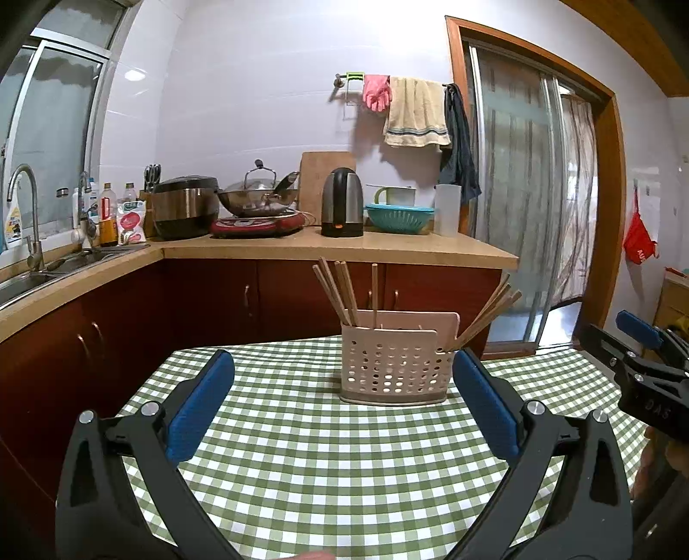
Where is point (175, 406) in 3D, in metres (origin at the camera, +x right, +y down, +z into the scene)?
(-0.057, 0.043, 0.069)

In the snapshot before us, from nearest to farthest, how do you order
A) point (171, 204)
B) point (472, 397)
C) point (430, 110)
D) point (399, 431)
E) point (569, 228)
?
point (472, 397), point (399, 431), point (171, 204), point (430, 110), point (569, 228)

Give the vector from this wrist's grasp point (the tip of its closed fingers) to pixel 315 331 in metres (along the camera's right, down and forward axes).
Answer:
(-0.088, 0.128, 0.661)

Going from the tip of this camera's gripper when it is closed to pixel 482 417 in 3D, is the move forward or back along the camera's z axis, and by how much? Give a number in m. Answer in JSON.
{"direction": "back", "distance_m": 0.050}

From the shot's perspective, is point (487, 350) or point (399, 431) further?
point (487, 350)

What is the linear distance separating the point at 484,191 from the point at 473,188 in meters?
0.28

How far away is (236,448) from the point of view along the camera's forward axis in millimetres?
294

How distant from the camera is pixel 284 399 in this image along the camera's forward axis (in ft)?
1.33

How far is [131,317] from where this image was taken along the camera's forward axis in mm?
592

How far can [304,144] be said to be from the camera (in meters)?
1.15

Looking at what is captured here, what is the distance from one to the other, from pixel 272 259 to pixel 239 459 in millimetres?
548

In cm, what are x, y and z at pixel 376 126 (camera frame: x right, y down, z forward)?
(15.2, -72.4, 111.3)

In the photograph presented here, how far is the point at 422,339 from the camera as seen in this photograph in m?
0.36

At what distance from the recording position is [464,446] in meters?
0.30

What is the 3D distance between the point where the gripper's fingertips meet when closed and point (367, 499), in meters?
0.25

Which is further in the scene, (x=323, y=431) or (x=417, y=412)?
(x=417, y=412)

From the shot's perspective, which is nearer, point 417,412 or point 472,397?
point 472,397

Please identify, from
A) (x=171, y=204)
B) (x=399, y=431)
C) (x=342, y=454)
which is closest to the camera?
(x=342, y=454)

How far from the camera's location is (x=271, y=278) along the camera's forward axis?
0.75 meters

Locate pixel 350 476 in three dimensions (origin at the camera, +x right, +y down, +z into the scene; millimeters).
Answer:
(8, 249, 267)

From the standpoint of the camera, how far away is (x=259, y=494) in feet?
0.74

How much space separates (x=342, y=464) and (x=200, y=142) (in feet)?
5.00

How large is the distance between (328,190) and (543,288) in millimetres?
1575

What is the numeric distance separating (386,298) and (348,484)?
54.5 centimetres

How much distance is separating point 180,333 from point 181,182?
0.55 metres

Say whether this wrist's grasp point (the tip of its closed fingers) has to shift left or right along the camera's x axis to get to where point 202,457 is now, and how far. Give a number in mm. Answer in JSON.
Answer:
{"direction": "left", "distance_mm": 194}

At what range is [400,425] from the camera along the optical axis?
13.91 inches
